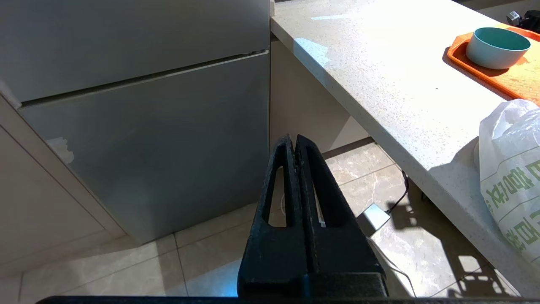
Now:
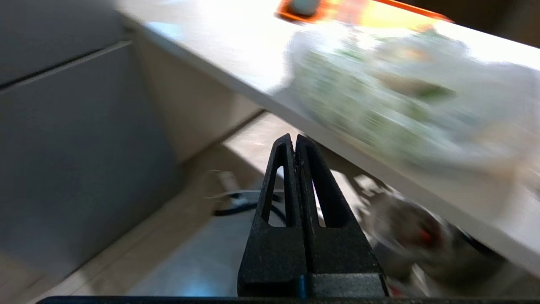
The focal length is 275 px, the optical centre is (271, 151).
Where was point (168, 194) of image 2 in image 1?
[251, 197]
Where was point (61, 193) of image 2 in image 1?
[165, 175]
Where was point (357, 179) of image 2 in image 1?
[461, 258]
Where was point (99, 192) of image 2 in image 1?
[194, 182]
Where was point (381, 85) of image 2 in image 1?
out of view
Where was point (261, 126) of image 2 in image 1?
[363, 155]
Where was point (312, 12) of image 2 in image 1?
[497, 68]
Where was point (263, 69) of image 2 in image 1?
[425, 138]
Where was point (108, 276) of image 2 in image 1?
[177, 256]
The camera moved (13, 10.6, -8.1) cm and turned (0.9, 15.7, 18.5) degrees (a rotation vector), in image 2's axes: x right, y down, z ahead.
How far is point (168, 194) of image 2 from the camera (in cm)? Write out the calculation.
In image 1: (251, 197)
Lens distortion: small
Corrected for the turn = (251, 197) rotated by (-0.9, -15.7, -18.5) degrees = (191, 221)
Disparity in y = 221 − 194 = 27 px
Pixels from centre = 221 − 151 = 70 px
Depth = (focal length × move down − pixels from centre × move ahead) / disparity = (275 × 10.6 − 70 × (-8.1)) / 27 = (2915 − (-567)) / 27 = 3482 / 27 = 129.0 cm
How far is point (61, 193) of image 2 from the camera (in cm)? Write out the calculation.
In image 1: (165, 175)
Lens distortion: small
Corrected for the turn = (165, 175) rotated by (-0.9, -15.7, -18.5) degrees = (84, 234)
Disparity in y = 234 − 193 = 41 px
Pixels from centre = 234 − 151 = 83 px
Depth = (focal length × move down − pixels from centre × move ahead) / disparity = (275 × 10.6 − 83 × (-8.1)) / 41 = (2915 − (-672.3)) / 41 = 3587.3 / 41 = 87.5 cm
